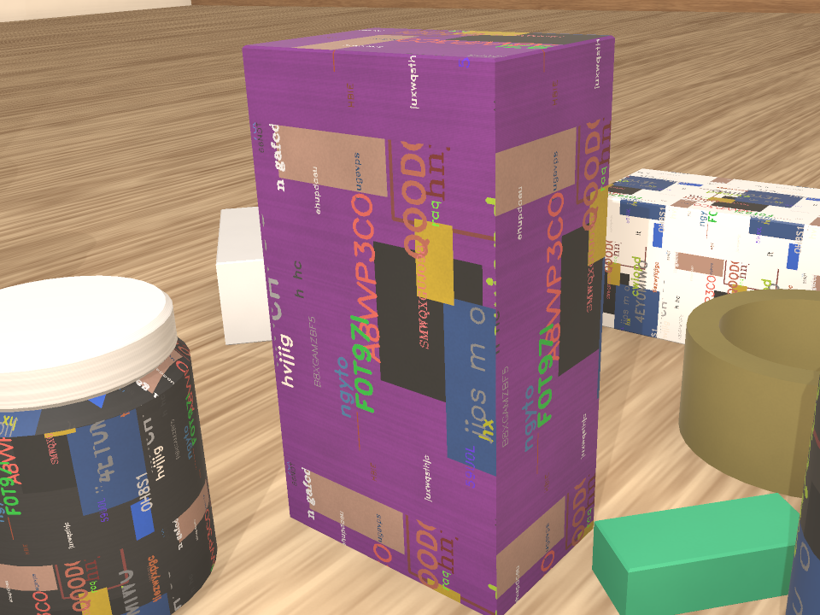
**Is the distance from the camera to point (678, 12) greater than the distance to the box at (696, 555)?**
Yes

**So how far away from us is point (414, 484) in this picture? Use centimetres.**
Approx. 29.5 cm

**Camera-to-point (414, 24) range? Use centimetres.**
Approx. 250.3 cm

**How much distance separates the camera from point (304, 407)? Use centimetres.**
Approx. 32.1 cm

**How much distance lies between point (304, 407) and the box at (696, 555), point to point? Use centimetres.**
Approx. 13.9 cm

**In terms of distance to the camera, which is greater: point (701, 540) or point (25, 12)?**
Point (25, 12)

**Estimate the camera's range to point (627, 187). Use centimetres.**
Approx. 50.0 cm

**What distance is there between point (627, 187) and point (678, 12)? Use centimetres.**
Approx. 227.1 cm

